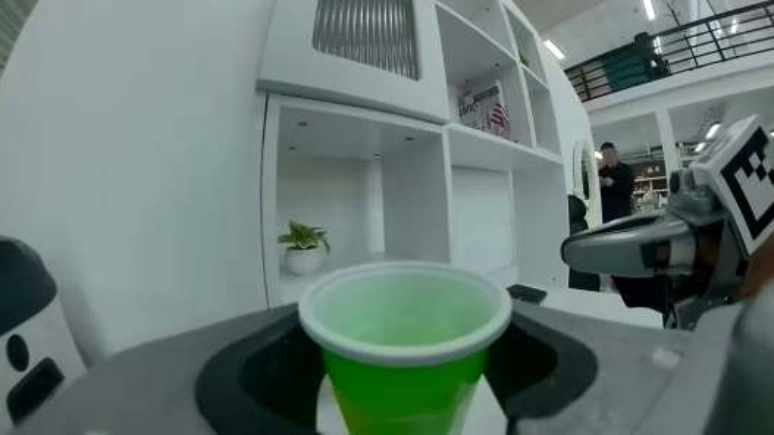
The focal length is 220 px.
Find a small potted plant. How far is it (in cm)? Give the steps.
Pixel: (304, 254)
Endpoints: (289, 269), (314, 227)
Span in the image = √((314 − 289)² + (269 − 227)²) = 49 px
Real span ≈ 7.5 cm
Distance from the camera = focal length × real span ÷ span in the image = 220 × 7.5 ÷ 49 = 33.7 cm
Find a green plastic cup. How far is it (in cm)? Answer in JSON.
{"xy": [403, 332], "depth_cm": 10.7}
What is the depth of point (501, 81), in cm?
65.7
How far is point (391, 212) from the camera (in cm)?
49.9
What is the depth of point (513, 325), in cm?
7.4
